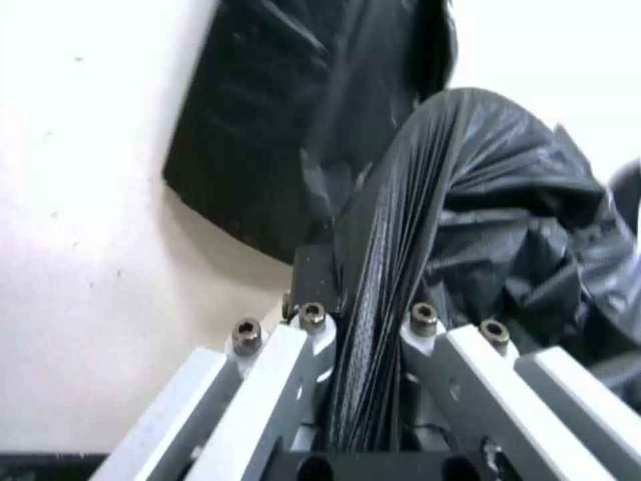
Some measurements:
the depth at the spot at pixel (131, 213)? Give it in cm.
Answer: 39.3 cm
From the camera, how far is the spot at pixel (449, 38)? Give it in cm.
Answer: 41.6 cm
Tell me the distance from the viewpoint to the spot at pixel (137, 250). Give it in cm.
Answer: 41.0 cm
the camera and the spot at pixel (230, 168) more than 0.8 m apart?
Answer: nope
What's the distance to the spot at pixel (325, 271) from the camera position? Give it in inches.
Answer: 4.5 in
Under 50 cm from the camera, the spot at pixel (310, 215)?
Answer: yep
